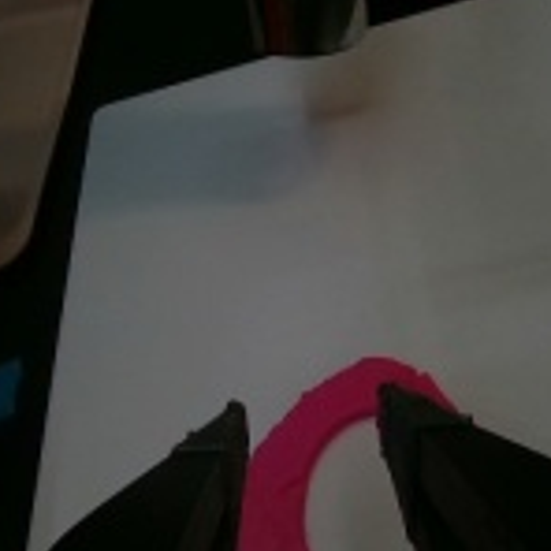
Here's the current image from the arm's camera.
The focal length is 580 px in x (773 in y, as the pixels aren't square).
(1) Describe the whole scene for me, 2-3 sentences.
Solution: A dim wrist-camera view looks down on a pale, flat board with rounded corners lying on a dark surface. Two dark gripper fingers reach in from the bottom, on either side of part of a bright pink curved piece. A shiny, rounded object sits at the top edge, with a tan item at the upper left and a bit of blue at the left edge.
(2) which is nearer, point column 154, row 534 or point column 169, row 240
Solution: Point column 154, row 534
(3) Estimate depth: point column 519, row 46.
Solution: About 32.1 centimeters
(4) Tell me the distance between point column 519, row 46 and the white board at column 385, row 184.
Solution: About 10.5 centimeters
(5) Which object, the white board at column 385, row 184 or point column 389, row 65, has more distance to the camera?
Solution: Point column 389, row 65
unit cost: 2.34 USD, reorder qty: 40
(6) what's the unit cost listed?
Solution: The unit cost is 2.34 USD.
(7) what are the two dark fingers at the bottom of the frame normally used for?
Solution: They're gripper fingers, used for grasping and holding objects.
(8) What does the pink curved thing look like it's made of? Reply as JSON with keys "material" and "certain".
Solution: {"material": "soft clay, dough or plastic", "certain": false}
